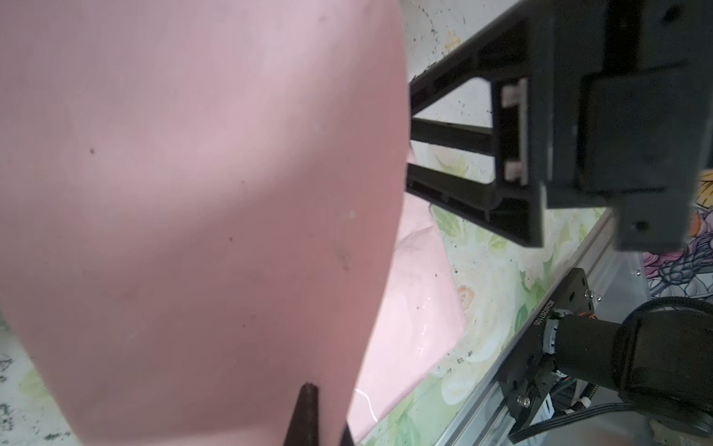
| 3D dist the surface at (x=482, y=429) to the surface at (x=529, y=81) | 33 centimetres. |
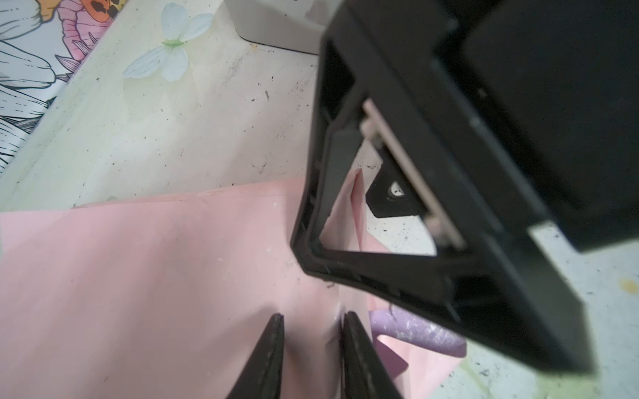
| 3D dist the grey tape dispenser near (x=270, y=22) to the surface at (x=94, y=172) | 22 centimetres. |
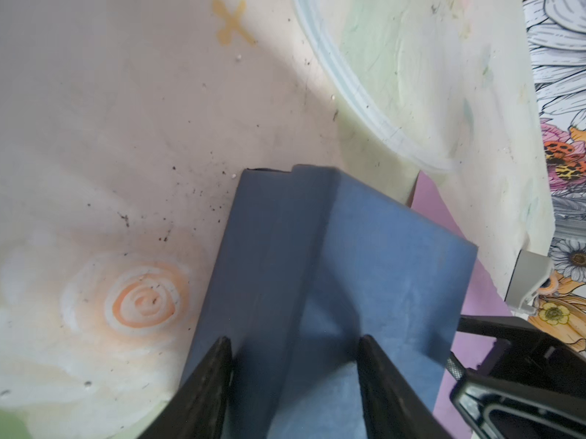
| 3D dist the surface at (x=378, y=261) to the box near (x=334, y=266) | 2 centimetres. |
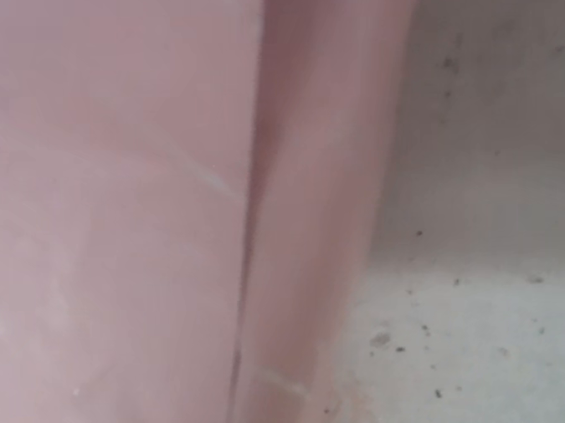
| 3D dist the surface at (x=499, y=303) to the surface at (x=537, y=209) | 2 centimetres. |
